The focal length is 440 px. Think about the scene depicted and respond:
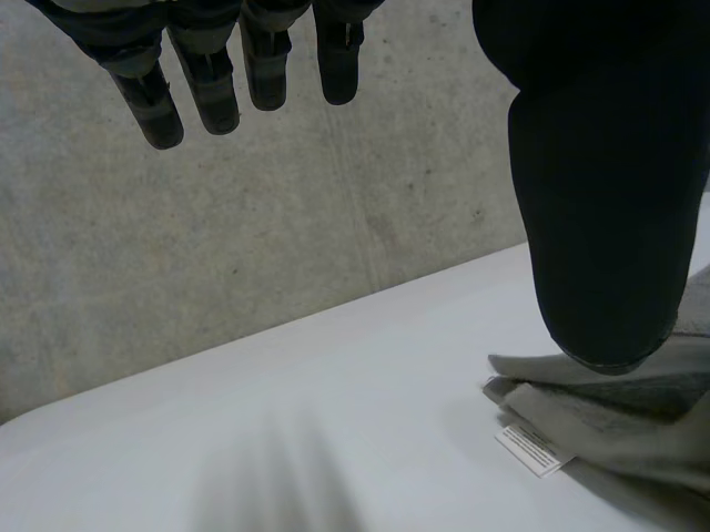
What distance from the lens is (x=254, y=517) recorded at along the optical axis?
0.965 ft

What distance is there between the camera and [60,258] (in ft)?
1.92

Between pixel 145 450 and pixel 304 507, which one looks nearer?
pixel 304 507

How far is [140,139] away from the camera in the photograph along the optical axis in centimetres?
59.7

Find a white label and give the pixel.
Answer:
[534, 449]

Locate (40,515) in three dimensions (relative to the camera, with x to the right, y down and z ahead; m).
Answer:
(-0.260, 0.203, 0.356)

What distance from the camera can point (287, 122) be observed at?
2.138ft

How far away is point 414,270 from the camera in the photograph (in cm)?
74.0

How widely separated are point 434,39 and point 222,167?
0.40 metres

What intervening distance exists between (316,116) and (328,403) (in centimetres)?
44.0

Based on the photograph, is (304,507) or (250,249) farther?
(250,249)

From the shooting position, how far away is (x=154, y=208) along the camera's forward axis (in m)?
0.61

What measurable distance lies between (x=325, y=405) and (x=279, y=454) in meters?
0.07

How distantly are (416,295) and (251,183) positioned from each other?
11.69 inches

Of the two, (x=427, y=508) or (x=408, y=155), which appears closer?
(x=427, y=508)

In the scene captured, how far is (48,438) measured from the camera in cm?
49.5

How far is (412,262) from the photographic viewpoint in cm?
73.8

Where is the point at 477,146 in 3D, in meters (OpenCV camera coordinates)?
(0.209, -0.212, 0.749)
